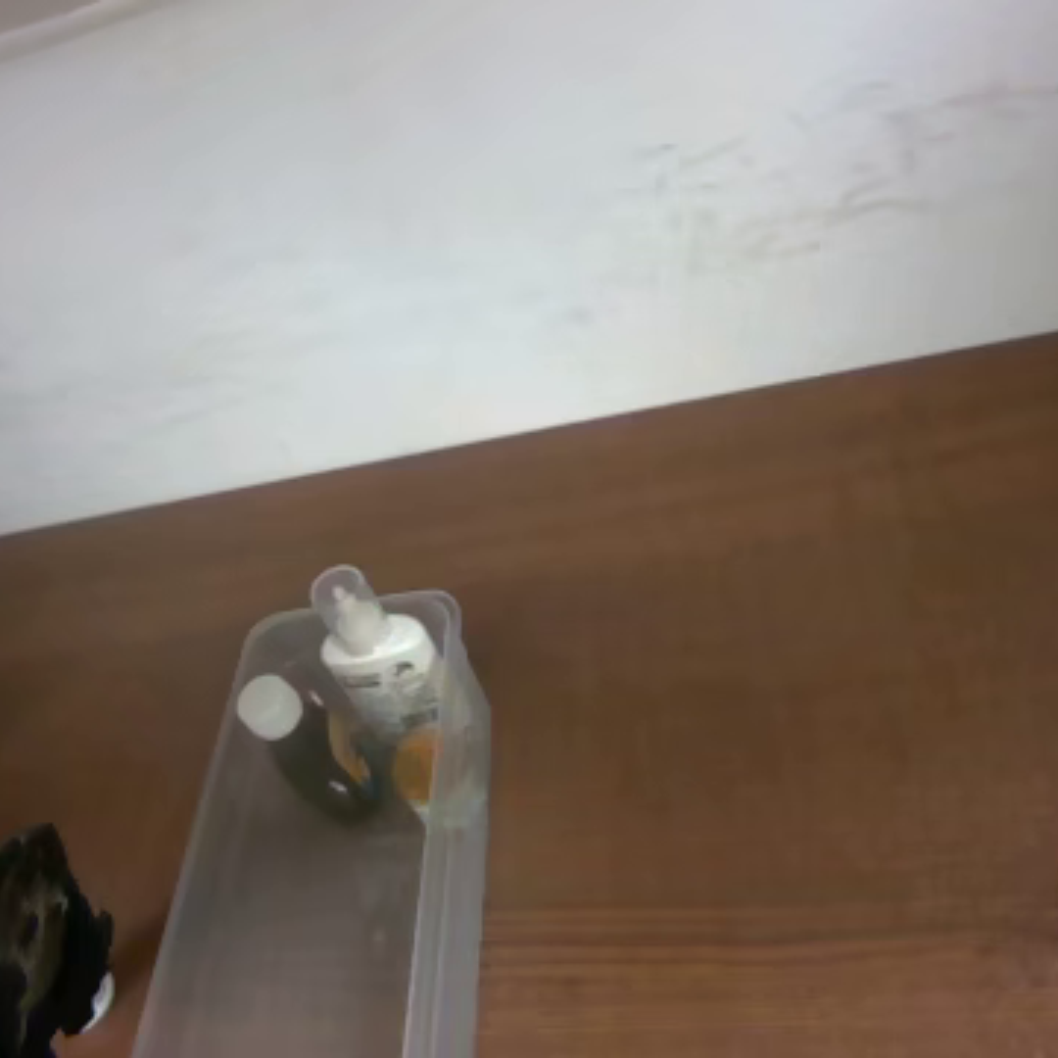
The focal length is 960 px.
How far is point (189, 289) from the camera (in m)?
0.671
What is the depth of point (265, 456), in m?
0.794
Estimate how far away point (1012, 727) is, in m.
0.502
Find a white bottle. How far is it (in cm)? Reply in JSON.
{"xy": [377, 648], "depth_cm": 52.6}
